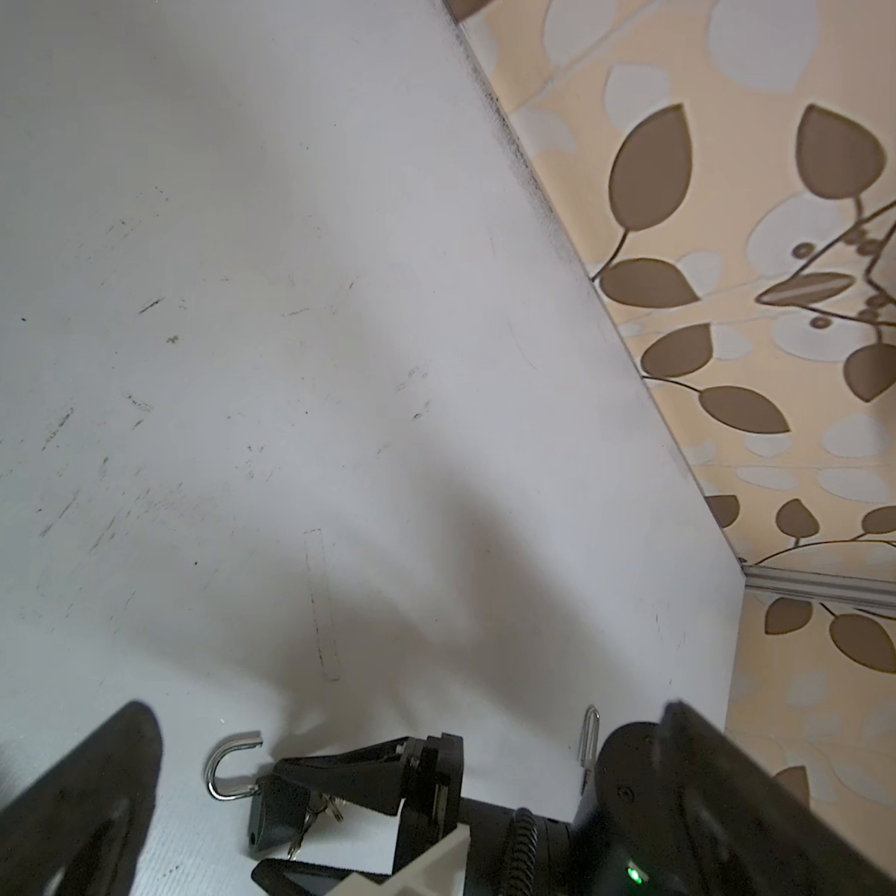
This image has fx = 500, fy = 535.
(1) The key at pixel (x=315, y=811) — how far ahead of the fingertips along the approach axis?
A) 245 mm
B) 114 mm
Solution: B)
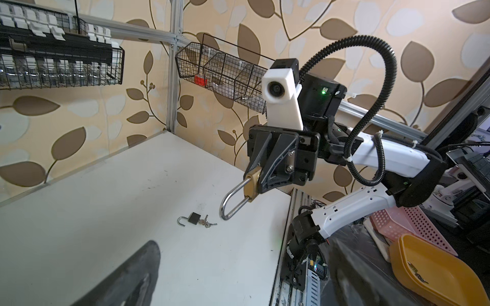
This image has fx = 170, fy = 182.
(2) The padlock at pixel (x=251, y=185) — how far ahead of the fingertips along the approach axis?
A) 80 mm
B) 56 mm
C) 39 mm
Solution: A)
